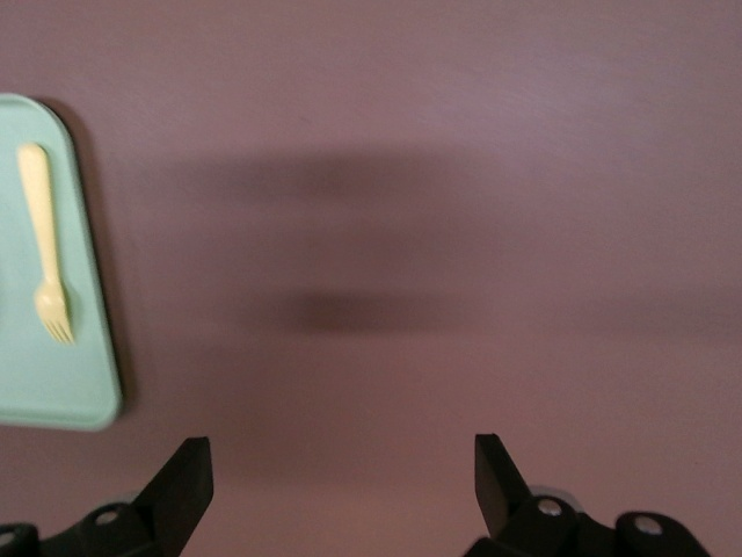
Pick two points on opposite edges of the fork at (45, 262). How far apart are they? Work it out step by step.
True span ≈ 15.6 cm
Edge pixels: (29, 144), (57, 340)
Apparent span = √((57 - 29)² + (340 - 144)²) = 198 px
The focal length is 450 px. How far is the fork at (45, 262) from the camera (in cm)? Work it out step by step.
Distance = focal length · true span / apparent span = 450 · 15.6 / 198 = 35.5 cm
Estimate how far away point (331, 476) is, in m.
0.375
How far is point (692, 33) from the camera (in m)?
0.251
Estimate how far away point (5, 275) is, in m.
0.361
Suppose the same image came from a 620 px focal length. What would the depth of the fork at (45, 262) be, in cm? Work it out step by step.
Distance = focal length · true span / apparent span = 620 · 15.6 / 198 = 48.8 cm
